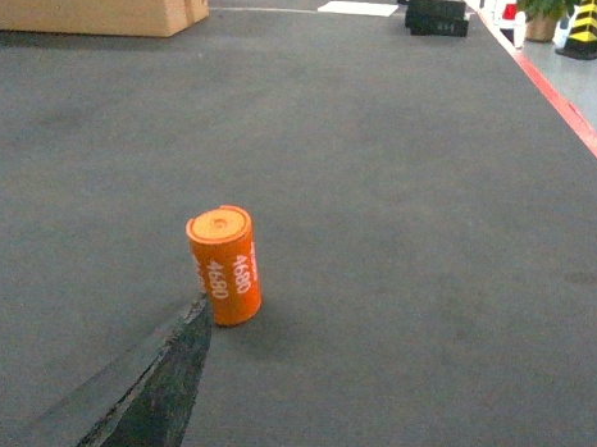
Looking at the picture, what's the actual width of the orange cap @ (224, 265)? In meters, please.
Approximately 0.041 meters.
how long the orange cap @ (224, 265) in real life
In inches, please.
I'd guess 3.5 inches.
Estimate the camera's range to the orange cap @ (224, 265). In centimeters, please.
The orange cap @ (224, 265) sits about 36.2 centimeters away.
